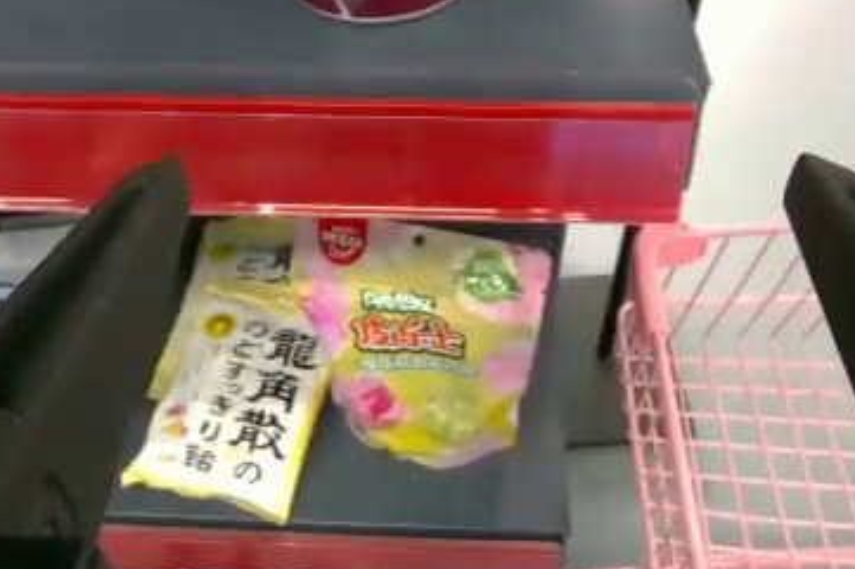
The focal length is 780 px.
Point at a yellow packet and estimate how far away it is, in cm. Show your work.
Location: (422, 295)
Endpoints: (317, 325), (531, 366)
Size in pixels = sqrt((531 - 317)**2 + (366 - 325)**2) = 218 px
True size ~ 14.8 cm
Depth = focal length * true size / size in pixels = 780 * 14.8 / 218 = 53.0 cm
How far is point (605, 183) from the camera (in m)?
0.251
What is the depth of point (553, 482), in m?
0.584
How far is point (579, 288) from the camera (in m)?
1.254
